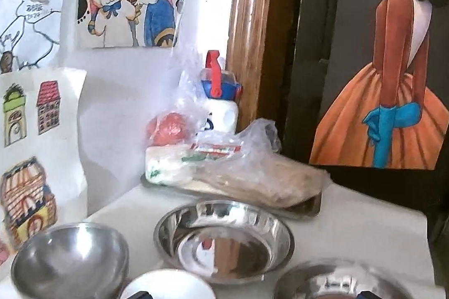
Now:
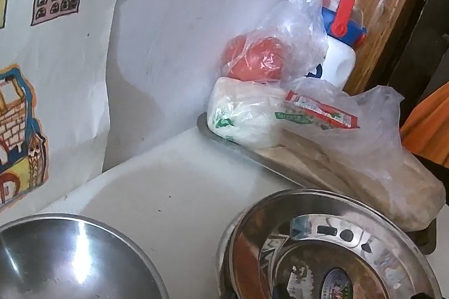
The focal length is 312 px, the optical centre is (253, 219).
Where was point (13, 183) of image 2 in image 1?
[39, 220]
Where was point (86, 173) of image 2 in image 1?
[79, 215]
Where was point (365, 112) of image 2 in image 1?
[245, 140]
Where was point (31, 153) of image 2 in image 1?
[47, 204]
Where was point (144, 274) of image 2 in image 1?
[115, 238]
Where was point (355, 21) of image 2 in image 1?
[228, 82]
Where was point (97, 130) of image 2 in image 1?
[80, 189]
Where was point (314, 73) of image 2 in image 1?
[208, 127]
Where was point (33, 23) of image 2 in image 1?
[39, 133]
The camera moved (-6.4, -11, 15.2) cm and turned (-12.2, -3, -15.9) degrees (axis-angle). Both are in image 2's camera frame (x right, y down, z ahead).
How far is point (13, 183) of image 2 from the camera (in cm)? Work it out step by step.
Match in image 1: (39, 220)
Lens distortion: too large to triangulate
Depth ≈ 16.6 cm
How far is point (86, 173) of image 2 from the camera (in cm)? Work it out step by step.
Match in image 1: (79, 215)
Lens distortion: too large to triangulate
Depth ≈ 23.1 cm
